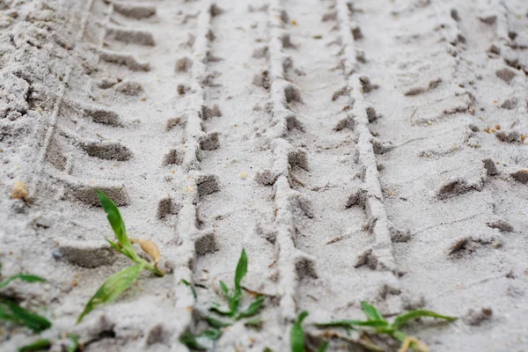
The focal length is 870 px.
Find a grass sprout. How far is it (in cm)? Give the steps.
Position in the image: (126, 250)
Endpoints: (112, 301), (115, 206)
Size in pixels = sqrt((115 - 112)^2 + (301 - 206)^2) = 95 px
Physical size: about 4.6 cm
Distance = focal length * physical size / size in pixels = 870 * 4.6 / 95 = 42.1 cm
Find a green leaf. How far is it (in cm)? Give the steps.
Position in the image: (355, 324)
Endpoints: (315, 324), (388, 324)
Size in pixels = 388 - 315 = 73 px
Physical size: about 3.4 cm
Distance = focal length * physical size / size in pixels = 870 * 3.4 / 73 = 40.5 cm
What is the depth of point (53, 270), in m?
0.42
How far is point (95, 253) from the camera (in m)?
0.43
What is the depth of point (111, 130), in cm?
54.1
